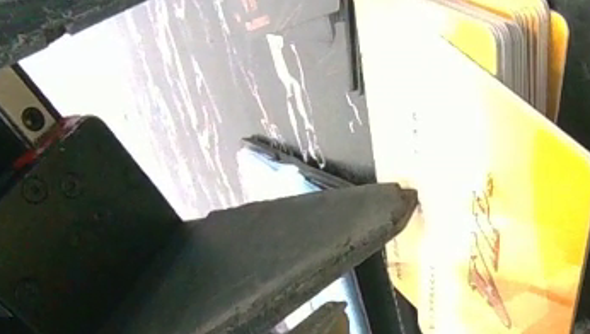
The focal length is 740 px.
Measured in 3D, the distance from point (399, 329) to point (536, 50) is 13.3 cm.
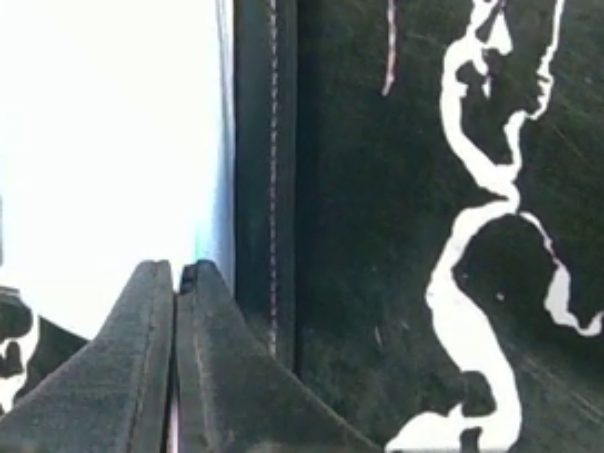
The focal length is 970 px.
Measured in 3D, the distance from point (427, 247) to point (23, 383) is 14.1 cm.
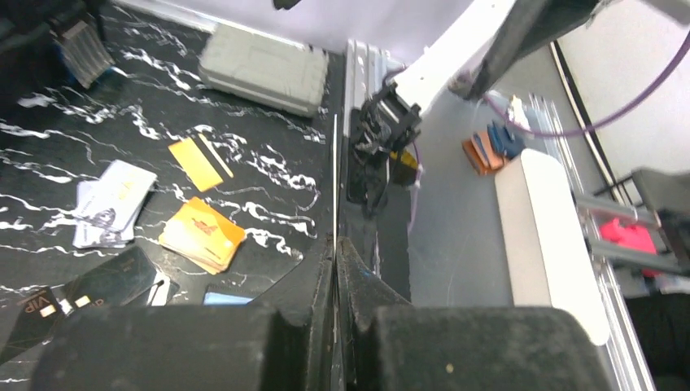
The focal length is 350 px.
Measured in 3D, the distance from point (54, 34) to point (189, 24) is 24.8 cm.
